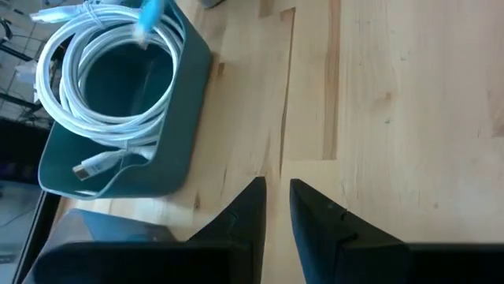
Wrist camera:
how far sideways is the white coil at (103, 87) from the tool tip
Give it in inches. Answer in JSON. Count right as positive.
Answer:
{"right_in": -7.5}
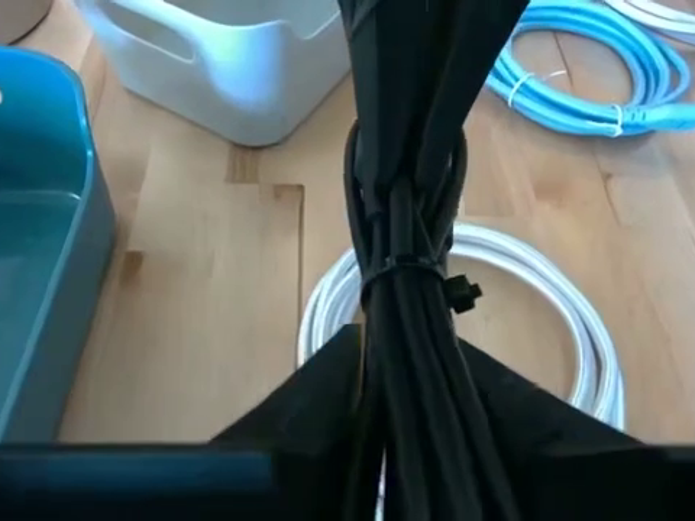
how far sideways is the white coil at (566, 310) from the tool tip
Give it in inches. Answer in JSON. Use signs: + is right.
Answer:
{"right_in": 3.5}
